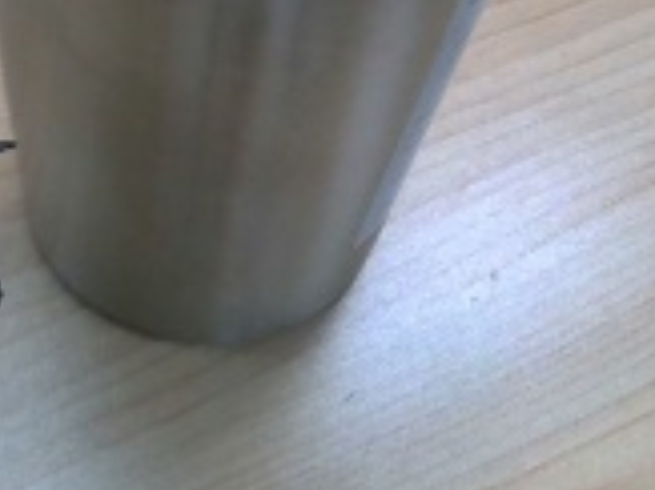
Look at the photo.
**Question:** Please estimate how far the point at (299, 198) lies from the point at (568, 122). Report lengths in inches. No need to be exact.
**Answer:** 5 in

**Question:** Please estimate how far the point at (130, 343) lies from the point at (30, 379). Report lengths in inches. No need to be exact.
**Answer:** 1 in

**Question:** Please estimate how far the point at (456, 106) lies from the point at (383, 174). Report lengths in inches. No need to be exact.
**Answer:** 4 in

